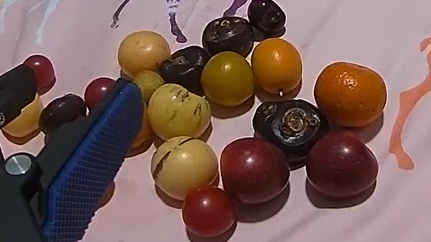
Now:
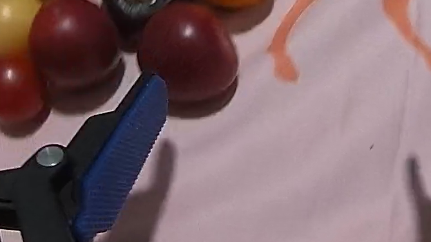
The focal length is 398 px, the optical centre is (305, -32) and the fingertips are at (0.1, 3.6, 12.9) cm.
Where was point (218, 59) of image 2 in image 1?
[369, 165]
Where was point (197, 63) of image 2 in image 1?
[358, 171]
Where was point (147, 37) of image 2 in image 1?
[314, 159]
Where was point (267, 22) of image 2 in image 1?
[382, 132]
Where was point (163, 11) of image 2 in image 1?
[320, 139]
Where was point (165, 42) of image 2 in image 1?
[333, 160]
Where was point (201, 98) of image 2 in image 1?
[358, 192]
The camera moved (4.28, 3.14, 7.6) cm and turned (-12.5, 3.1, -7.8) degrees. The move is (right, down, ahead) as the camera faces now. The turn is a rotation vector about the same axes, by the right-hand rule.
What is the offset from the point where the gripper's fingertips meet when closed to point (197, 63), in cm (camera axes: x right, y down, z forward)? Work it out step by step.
In image 1: (358, 171)
Lens distortion: noticeable, but triangulation still works here
With the camera's turn undone = (358, 171) rotated by (12.5, -3.1, 7.8) degrees = (313, 74)
Parallax in x = 313 - 197 = 116 px
Pixels from centre = 313 - 305 = 8 px
Depth = (focal length · move right - pixels from centre · move ahead) / parallax = (398 · 4.28 - 8 · 7.6) / 116 = (1703.44 - 60.8) / 116 = 1642.64 / 116 = 14.2 cm
Right of the camera ≈ -4.0 cm
Down from the camera ≈ 3.5 cm
Offset = (right, down, depth) - fingertips = (-4.0, 3.5, 14.2) - (0.1, 3.6, 12.9) = (-4.1, -0.1, 1.3) cm
Between the fingers? maybe
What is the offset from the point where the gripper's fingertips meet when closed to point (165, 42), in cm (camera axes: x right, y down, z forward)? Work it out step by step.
In image 1: (333, 160)
Lens distortion: noticeable, but triangulation still works here
With the camera's turn undone = (333, 160) rotated by (12.5, -3.1, 7.8) degrees = (291, 62)
Parallax in x = 291 - 165 = 126 px
Pixels from centre = 291 - 305 = -14 px
Depth = (focal length · move right - pixels from centre · move ahead) / parallax = (398 · 4.28 - (-14) · 7.6) / 126 = (1703.44 - (-106.4)) / 126 = 1809.84 / 126 = 14.4 cm
Right of the camera ≈ -5.4 cm
Down from the camera ≈ 2.8 cm
Offset = (right, down, depth) - fingertips = (-5.4, 2.8, 14.4) - (0.1, 3.6, 12.9) = (-5.5, -0.8, 1.5) cm
Between the fingers? no
